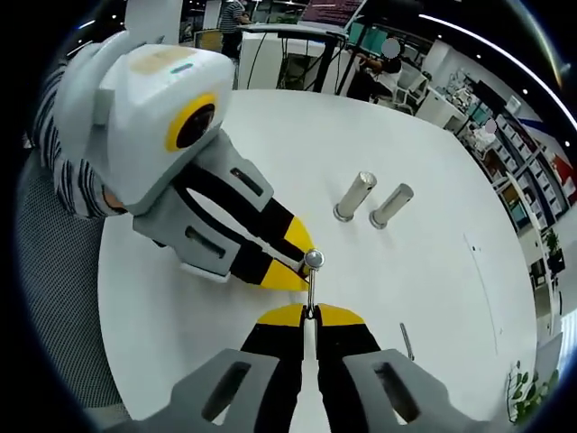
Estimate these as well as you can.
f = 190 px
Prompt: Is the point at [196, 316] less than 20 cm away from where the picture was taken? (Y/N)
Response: Y

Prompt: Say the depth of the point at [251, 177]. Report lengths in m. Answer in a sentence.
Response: The distance between the lens and the point at [251, 177] is 0.125 m.

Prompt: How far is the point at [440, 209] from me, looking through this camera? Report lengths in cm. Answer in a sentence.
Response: Measured from the camera, the point at [440, 209] is 28.6 cm away.

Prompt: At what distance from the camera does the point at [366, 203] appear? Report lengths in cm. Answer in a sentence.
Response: The estimated depth of the point at [366, 203] from the camera is 24.3 cm.

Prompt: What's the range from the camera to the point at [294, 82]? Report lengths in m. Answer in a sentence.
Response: From the viewpoint of this photo, the point at [294, 82] is 1.857 m away.

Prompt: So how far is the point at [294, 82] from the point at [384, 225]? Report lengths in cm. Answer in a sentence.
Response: The vector from the point at [294, 82] to the point at [384, 225] has a length of 233.6 cm.

